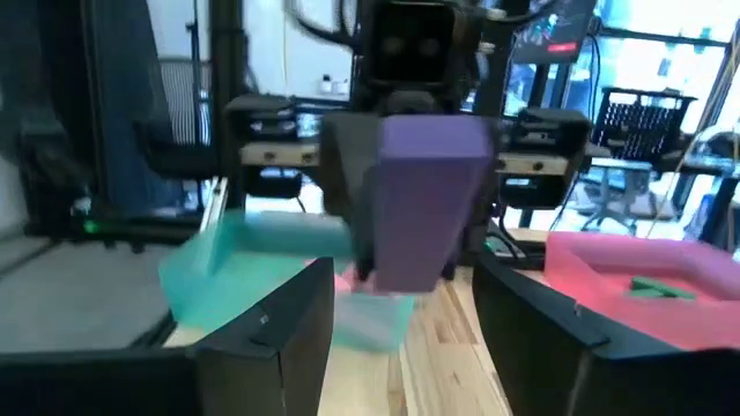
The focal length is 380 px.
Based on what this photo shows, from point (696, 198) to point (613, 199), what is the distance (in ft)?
2.424

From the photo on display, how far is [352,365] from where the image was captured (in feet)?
1.162

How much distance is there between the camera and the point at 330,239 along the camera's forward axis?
526mm

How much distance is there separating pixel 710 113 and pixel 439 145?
265.6cm

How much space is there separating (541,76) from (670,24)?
248.3 cm

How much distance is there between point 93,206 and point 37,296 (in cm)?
176.2

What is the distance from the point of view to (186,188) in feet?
8.567

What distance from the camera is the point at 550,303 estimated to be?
0.251ft

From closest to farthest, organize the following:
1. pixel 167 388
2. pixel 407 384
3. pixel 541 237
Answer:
pixel 167 388, pixel 407 384, pixel 541 237

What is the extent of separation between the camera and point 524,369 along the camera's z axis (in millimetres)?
79

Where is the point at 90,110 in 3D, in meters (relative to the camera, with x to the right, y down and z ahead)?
(-1.611, -0.550, 2.084)

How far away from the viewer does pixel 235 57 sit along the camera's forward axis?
464 millimetres

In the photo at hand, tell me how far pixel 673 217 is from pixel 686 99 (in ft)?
6.031

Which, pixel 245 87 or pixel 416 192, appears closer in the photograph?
pixel 416 192

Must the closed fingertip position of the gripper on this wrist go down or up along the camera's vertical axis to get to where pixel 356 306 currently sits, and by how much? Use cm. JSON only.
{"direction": "down", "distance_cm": 7.4}

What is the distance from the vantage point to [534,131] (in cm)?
19.7

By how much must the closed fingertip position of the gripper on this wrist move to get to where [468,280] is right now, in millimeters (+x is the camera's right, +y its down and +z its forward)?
(118, 83, 425)

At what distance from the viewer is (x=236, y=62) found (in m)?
0.466

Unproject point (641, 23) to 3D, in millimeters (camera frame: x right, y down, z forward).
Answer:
(2026, -1426, 2869)

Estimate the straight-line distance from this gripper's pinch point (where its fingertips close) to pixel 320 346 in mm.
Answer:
35

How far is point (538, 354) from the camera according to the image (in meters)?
0.074

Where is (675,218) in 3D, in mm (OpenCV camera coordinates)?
(2719, 96, 3402)

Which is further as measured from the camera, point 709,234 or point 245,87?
point 709,234

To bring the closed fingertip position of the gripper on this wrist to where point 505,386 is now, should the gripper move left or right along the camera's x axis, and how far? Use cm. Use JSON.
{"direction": "right", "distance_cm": 2.0}

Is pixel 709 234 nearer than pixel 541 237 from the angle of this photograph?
No

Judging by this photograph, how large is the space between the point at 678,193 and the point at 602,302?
3929 mm

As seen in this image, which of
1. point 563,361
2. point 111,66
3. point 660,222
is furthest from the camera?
point 660,222
